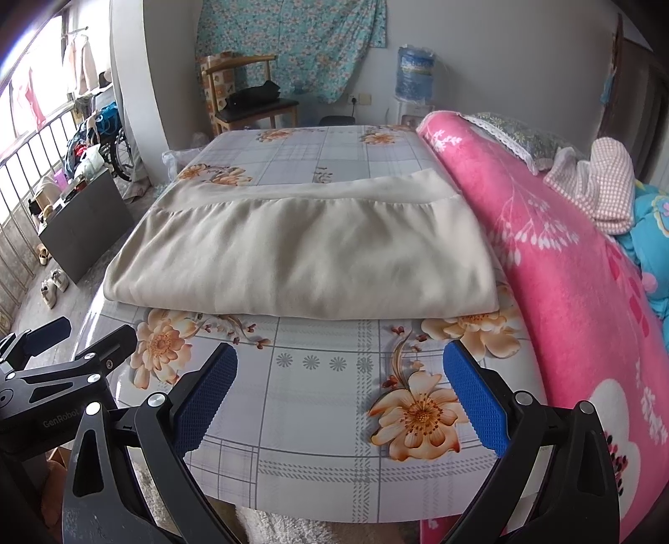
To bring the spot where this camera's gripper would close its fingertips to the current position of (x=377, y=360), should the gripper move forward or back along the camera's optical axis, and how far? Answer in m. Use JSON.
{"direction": "forward", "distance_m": 0.101}

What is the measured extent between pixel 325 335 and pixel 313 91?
6.110 ft

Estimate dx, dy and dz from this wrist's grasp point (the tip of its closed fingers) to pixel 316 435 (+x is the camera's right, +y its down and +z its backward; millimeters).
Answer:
(-22, 99, -55)

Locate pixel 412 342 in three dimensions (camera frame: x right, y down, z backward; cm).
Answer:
(6.9, 6.6, -24.0)

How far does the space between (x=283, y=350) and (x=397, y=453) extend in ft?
0.464

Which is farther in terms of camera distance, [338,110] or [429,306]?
[338,110]

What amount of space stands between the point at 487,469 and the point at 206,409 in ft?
0.747

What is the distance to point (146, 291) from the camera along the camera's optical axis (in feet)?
0.788

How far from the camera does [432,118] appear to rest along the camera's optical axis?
2.105 ft

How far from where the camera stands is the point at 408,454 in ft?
0.559

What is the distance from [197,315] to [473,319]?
0.301 meters

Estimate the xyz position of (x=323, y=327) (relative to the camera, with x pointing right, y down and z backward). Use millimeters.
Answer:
(-19, 53, -252)

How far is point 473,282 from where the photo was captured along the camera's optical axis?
24.2 centimetres

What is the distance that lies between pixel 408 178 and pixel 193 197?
1.128 feet

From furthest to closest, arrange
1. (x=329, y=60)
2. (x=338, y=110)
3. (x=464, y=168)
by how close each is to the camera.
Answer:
(x=338, y=110) > (x=329, y=60) > (x=464, y=168)

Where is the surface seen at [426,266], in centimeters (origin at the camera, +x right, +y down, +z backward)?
(8.9, -0.8, -26.0)

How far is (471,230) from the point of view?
28.2 centimetres

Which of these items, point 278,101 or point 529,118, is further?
point 529,118

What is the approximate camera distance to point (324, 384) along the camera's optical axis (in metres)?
0.215

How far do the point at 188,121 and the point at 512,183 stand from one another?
1.917 metres

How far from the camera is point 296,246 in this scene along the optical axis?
0.264 m

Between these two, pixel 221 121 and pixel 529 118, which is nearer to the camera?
pixel 221 121

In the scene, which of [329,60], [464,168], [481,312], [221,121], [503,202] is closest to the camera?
[481,312]

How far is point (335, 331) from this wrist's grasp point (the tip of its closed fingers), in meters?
0.122

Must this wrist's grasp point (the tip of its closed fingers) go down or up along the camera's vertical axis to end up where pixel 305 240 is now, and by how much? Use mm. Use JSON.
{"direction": "up", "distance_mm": 73}

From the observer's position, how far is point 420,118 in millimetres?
1474

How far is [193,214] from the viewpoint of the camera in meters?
0.315
